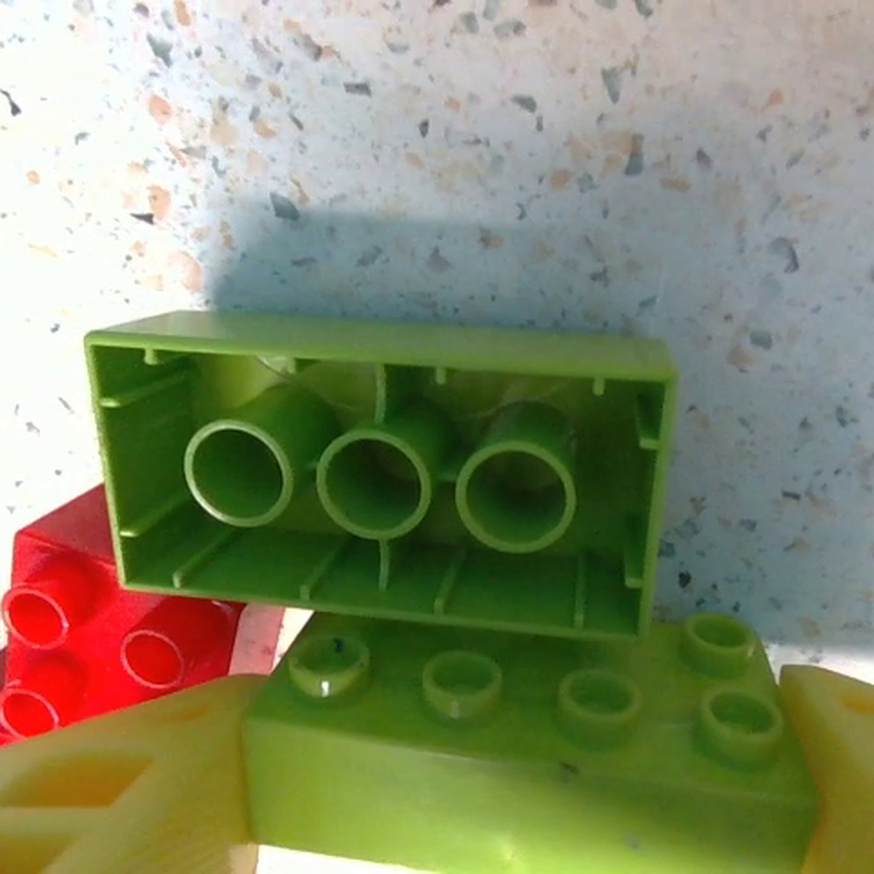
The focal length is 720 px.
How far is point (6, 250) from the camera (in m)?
0.099
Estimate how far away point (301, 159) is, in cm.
9.0
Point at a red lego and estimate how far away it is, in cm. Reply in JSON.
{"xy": [95, 647], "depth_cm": 9.5}
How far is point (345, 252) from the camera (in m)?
0.093
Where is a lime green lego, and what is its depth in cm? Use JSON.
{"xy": [406, 745], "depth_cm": 7.9}
